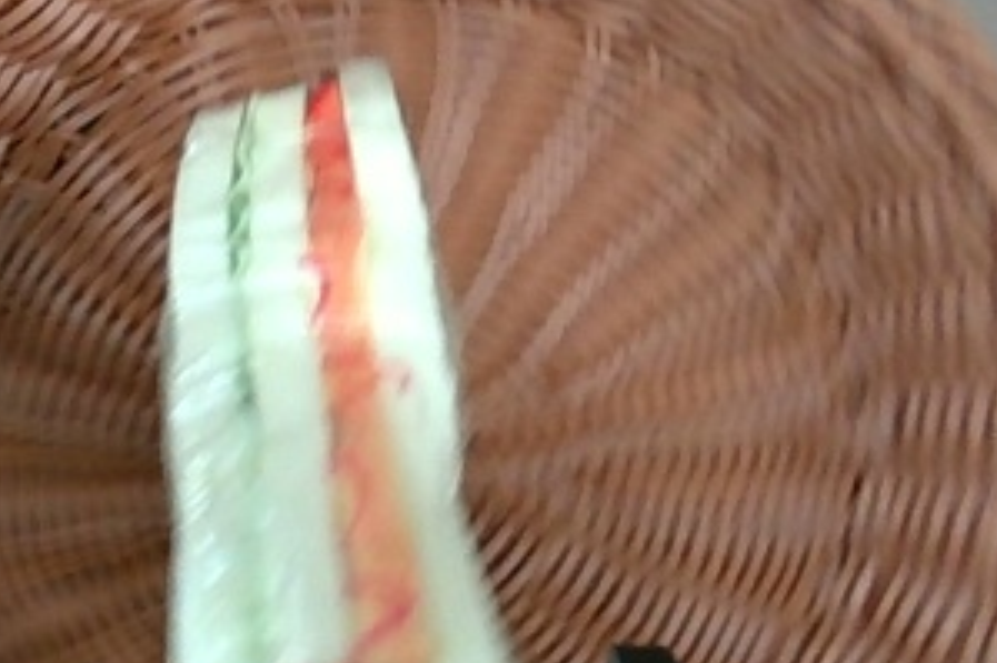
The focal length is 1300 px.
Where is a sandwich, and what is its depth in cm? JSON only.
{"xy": [328, 434], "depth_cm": 21.0}
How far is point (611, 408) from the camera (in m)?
0.297
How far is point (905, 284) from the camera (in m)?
0.278
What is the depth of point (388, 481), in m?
0.206
